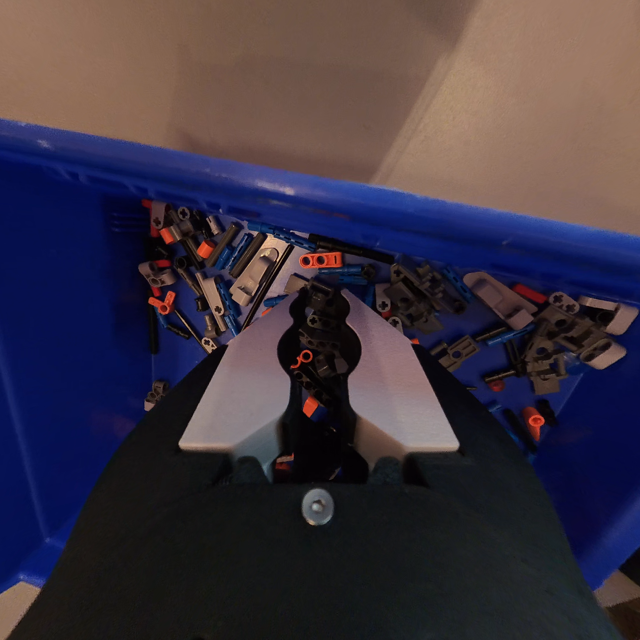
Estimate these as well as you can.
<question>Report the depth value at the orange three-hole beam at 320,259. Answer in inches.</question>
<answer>5.8 in</answer>
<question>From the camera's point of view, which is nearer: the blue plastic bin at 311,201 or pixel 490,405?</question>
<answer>The blue plastic bin at 311,201</answer>
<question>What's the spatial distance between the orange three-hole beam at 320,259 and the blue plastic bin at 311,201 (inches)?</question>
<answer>3.9 in</answer>
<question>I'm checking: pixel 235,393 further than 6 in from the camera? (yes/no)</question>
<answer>No</answer>
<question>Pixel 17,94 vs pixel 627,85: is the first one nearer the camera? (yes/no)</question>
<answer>No</answer>
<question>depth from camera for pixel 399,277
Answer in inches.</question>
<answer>5.5 in</answer>
